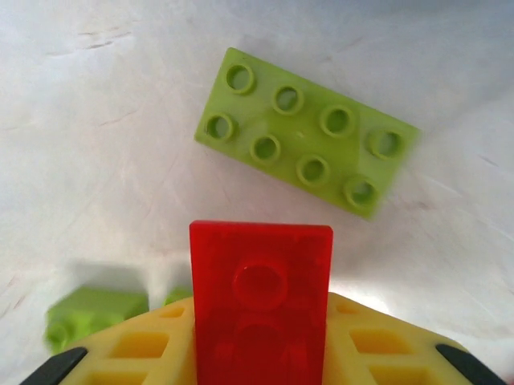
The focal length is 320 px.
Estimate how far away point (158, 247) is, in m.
0.12
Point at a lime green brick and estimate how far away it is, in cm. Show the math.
Position in the image: (281, 123)
Endpoints: (211, 93), (394, 174)
Span in pixels = sqrt((394 - 211)**2 + (174 - 93)**2) = 200 px
Physical span ~ 6.2 cm
Distance from the camera = focal length * physical span / span in pixels = 320 * 6.2 / 200 = 9.9 cm
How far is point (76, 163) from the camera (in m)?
0.12
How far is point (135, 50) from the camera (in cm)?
11.0
